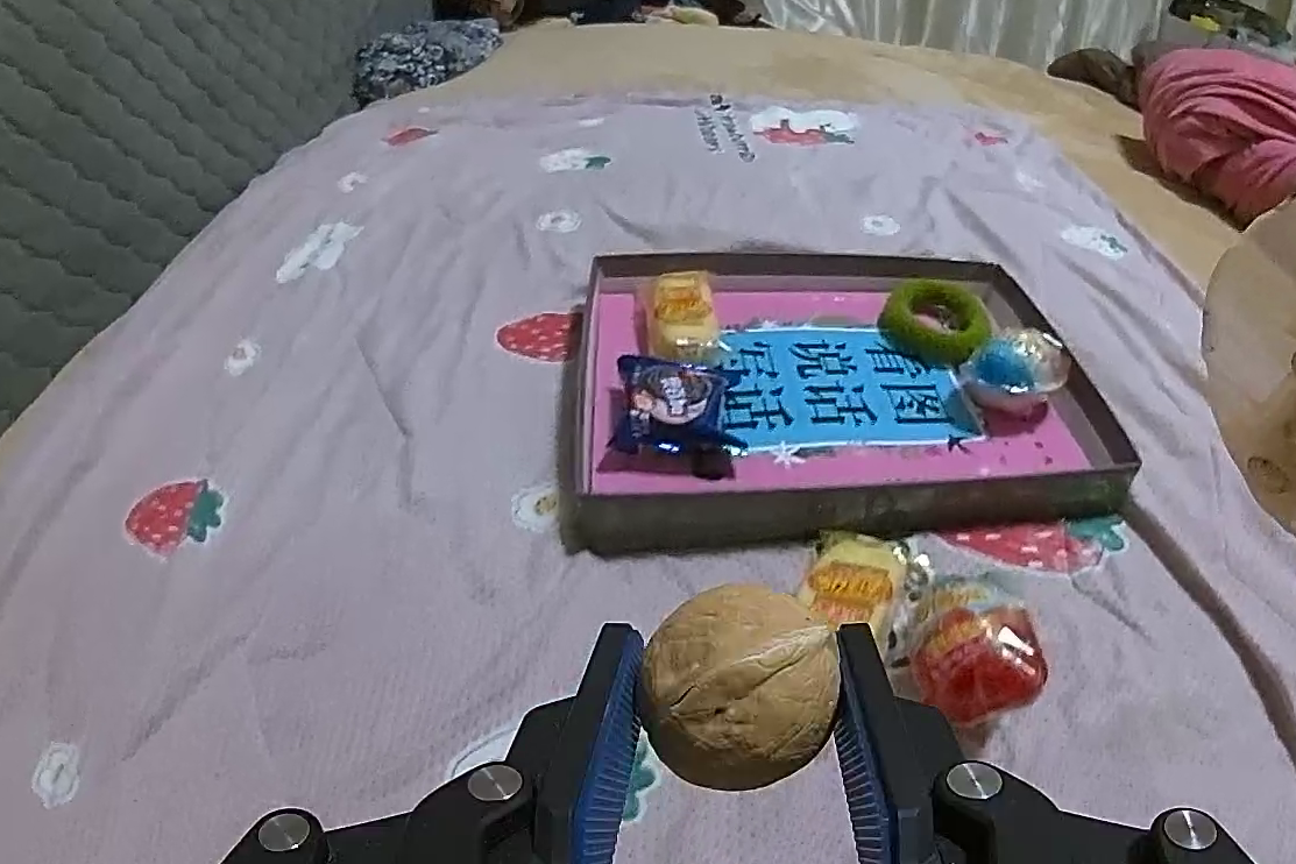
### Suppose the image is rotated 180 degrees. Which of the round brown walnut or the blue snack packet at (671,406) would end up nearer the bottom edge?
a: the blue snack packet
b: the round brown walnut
a: the blue snack packet

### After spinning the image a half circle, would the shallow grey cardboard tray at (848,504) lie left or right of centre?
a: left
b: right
a: left

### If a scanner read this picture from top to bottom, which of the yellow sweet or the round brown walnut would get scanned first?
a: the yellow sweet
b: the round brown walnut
a: the yellow sweet

